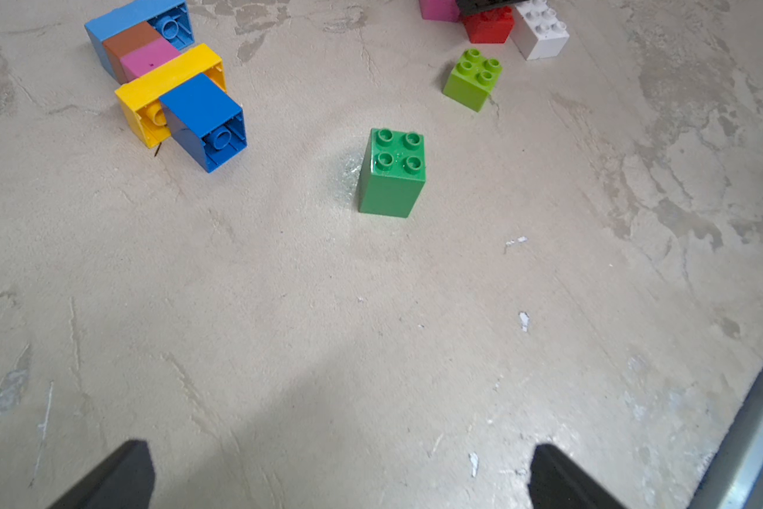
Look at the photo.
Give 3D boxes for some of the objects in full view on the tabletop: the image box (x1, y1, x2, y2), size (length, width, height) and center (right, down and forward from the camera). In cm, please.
- green toy block: [359, 128, 426, 218], [3.3, 3.2, 4.0], [0.4, -4.3, 23.3] cm

